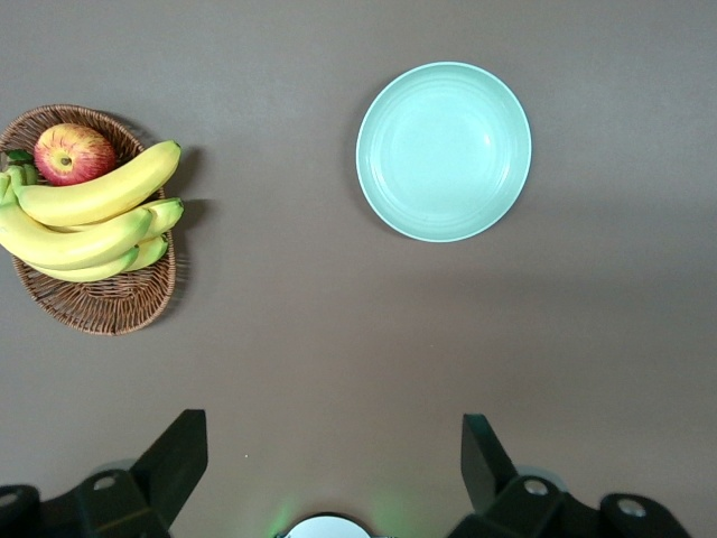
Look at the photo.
Which way, and how far, should the hand shift sideways to be centered on the mint-green plate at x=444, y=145?
Right by 106 millimeters.
How much approach distance remains between the fingertips and the mint-green plate?
Approx. 360 millimeters.
To aim at the mint-green plate, must I shift up or down in what my camera sees?
Up.
